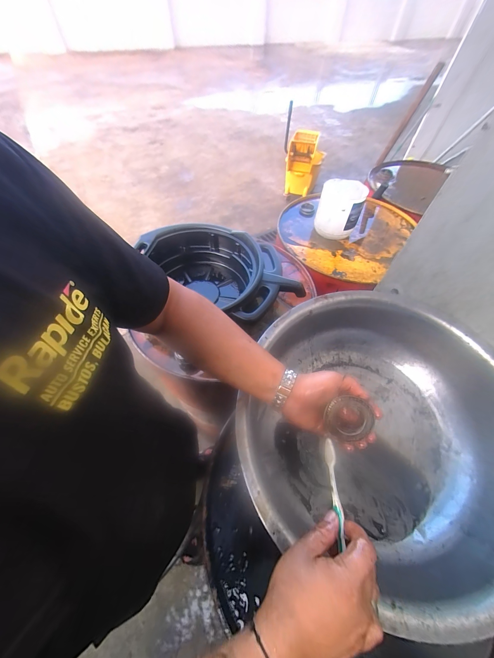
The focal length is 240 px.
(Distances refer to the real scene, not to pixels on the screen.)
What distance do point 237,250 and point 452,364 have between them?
62.5 centimetres

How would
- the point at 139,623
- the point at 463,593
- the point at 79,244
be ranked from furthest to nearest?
the point at 139,623 > the point at 463,593 > the point at 79,244

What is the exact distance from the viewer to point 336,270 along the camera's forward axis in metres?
0.824

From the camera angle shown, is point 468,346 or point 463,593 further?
point 468,346

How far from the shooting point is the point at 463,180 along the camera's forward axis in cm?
37.8

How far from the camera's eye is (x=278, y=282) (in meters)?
0.612

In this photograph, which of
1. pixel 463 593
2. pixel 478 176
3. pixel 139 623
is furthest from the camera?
pixel 139 623

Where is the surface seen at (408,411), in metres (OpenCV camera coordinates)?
(0.361, 0.185, 0.534)

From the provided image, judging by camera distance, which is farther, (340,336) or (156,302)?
(340,336)

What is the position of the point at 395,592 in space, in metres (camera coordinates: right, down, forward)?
(0.203, 0.362, 0.327)

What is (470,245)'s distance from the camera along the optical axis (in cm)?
40.0

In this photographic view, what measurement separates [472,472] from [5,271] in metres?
0.721

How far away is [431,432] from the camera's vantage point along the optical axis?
0.512 metres

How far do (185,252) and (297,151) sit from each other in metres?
1.895

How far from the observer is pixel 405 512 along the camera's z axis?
1.453 ft

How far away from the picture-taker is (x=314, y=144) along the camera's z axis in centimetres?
200.1

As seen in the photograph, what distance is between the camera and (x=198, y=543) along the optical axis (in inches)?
39.52

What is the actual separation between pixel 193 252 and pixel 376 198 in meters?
0.858

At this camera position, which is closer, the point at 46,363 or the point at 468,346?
the point at 46,363

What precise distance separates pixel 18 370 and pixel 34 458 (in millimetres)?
59

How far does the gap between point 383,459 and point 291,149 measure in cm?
240.4

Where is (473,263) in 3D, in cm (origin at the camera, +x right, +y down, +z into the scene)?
(38.9, -11.1, 40.9)

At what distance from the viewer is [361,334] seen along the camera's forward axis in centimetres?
57.1
